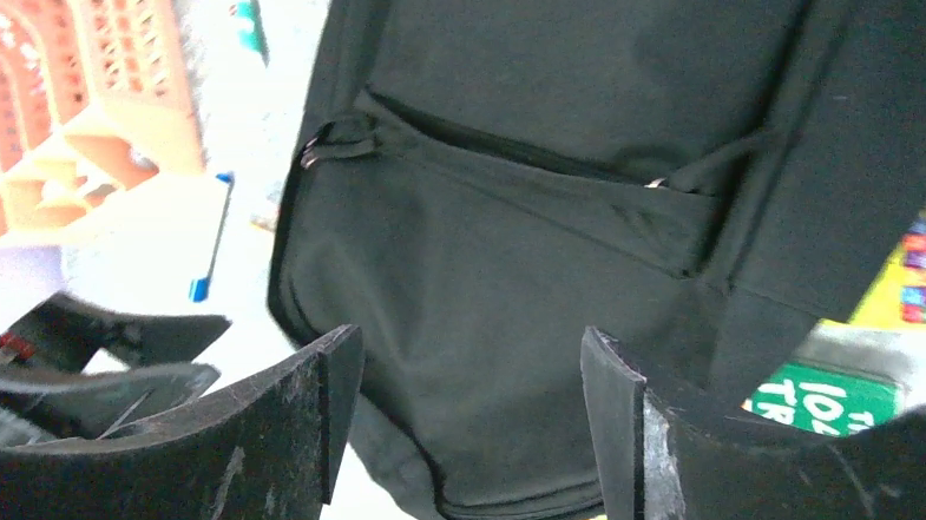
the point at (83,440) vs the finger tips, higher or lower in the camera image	lower
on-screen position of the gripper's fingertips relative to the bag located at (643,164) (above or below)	below
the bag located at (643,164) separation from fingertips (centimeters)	12.6
